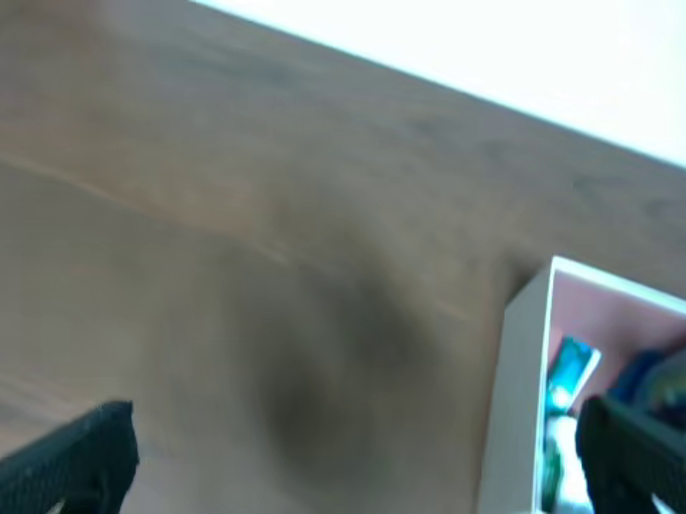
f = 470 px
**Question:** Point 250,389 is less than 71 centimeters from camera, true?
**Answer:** Yes.

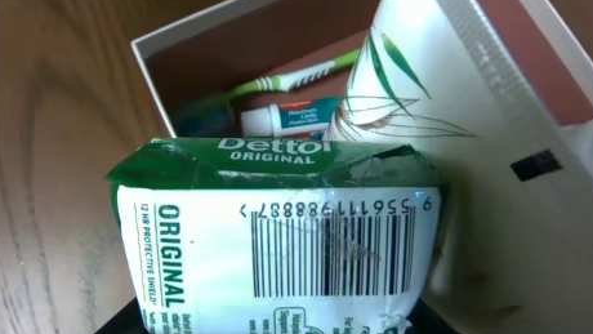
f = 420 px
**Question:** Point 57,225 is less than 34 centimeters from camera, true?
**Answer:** Yes.

